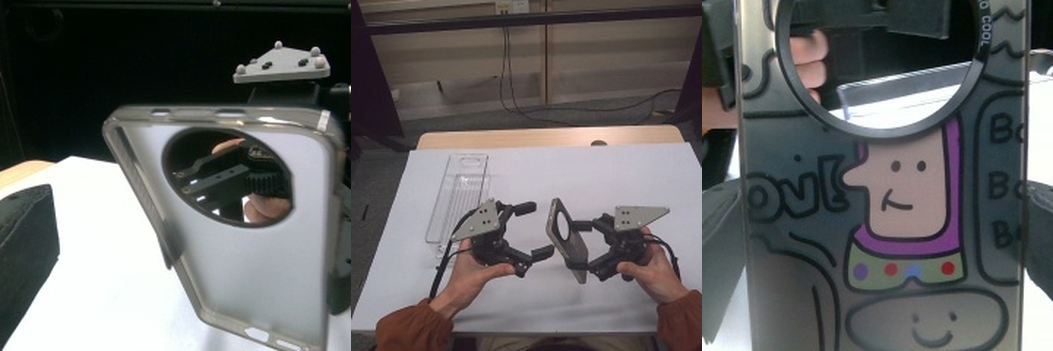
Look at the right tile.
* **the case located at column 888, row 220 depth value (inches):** 3.0
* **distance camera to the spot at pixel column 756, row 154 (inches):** 2.8
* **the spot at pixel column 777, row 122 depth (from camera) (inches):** 2.8
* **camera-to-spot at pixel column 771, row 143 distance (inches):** 2.8
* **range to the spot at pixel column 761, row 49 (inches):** 2.8
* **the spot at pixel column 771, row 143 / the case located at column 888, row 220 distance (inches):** 1.3
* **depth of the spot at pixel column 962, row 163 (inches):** 2.9
